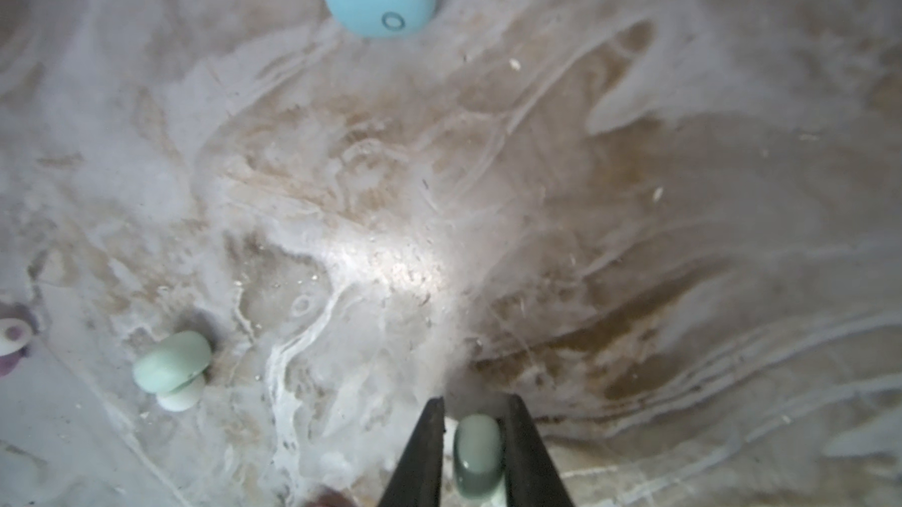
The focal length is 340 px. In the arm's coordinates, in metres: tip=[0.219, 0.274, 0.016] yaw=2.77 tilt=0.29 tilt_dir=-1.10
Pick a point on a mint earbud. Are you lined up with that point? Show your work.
Mint earbud: pixel (477, 452)
Where the gripper would land: (477, 416)
Offset right in the picture ≈ 0.002 m
Offset up in the picture ≈ -0.002 m
Picture right, in the arm's axes = (cos(yaw), sin(yaw)) = (cos(2.77), sin(2.77)) = (-0.932, 0.363)
Picture up, in the arm's axes = (-sin(yaw), cos(yaw)) = (-0.363, -0.932)
Move = offset right × picture right + offset up × picture up = 0.002 × (-0.932, 0.363) + (-0.002) × (-0.363, -0.932) = (-0.001, 0.003) m
Goal = tip + move = (0.219, 0.274) + (-0.001, 0.003) = (0.218, 0.277) m
Length of the move = √((-0.001)² + 0.003²) = 0.003 m
Lined up (within 0.02 m)? 0.003 < 0.02, so yes
